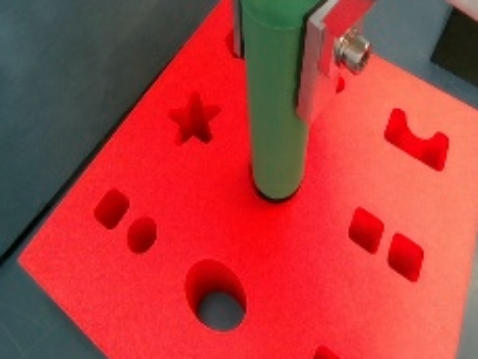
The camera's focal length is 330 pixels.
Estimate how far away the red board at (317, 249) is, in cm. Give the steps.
Physical size ≈ 23.2 cm
Edge pixels: (95, 161), (462, 306)
Apparent size = √((462 − 95)² + (306 − 161)²) = 395 px
Depth = focal length × physical size / apparent size = 330 × 23.2 / 395 = 19.4 cm
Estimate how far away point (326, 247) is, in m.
0.193
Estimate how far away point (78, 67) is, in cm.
26.6
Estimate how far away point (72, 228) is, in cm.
19.7
